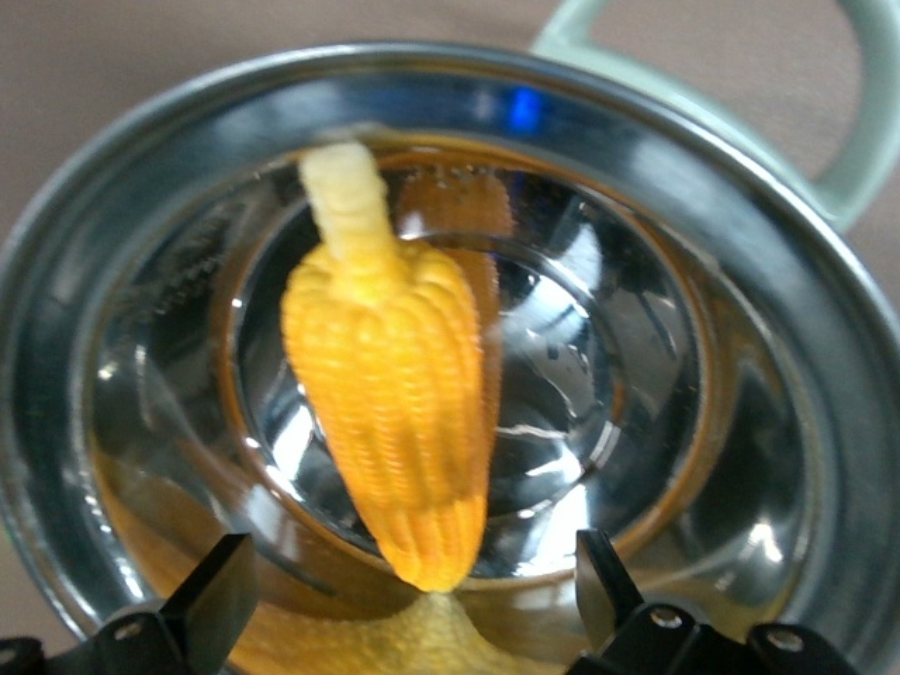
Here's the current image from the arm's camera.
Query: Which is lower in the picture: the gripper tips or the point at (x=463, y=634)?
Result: the point at (x=463, y=634)
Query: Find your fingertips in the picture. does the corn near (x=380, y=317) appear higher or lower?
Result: higher
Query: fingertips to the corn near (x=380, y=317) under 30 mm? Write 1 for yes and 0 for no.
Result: 0
